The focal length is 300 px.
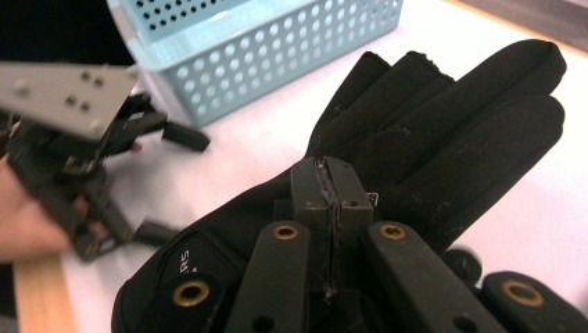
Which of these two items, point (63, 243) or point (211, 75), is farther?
point (211, 75)

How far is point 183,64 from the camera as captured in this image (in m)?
0.253

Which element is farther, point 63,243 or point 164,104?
point 164,104

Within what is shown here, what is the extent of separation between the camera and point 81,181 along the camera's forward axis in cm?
20.2

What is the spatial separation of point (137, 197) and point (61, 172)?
0.082m

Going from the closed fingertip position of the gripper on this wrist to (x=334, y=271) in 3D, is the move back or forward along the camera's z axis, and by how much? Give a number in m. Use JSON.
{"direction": "back", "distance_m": 0.033}

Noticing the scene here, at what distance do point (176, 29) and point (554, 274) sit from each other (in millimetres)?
478

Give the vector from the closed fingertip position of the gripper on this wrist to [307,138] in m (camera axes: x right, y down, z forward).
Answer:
(0.004, -0.033, 0.176)

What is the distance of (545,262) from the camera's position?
0.664 ft

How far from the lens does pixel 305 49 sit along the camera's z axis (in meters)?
0.311

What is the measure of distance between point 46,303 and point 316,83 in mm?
304

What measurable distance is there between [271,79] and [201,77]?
7.5cm

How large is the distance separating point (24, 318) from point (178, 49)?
12.80 inches

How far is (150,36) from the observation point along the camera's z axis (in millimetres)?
406

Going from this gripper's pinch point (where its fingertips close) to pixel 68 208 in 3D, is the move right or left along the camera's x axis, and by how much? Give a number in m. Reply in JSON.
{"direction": "left", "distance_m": 0.153}

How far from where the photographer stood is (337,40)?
0.325 metres

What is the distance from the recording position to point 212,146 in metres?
0.297

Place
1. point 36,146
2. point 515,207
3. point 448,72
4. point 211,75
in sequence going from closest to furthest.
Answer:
point 36,146 < point 515,207 < point 211,75 < point 448,72

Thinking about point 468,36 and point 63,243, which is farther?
point 468,36

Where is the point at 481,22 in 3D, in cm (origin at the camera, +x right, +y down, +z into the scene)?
(22.1, -16.8, 35.1)

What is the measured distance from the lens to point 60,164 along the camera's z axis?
0.642ft

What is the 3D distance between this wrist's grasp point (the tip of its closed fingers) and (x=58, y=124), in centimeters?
15.4

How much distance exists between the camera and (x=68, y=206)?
0.192 metres

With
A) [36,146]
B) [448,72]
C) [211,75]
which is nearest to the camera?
[36,146]

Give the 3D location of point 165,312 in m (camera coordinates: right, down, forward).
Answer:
(-0.021, 0.024, 0.049)

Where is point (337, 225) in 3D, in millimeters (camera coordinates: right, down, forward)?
(11, 15, 78)

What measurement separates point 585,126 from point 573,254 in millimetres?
125
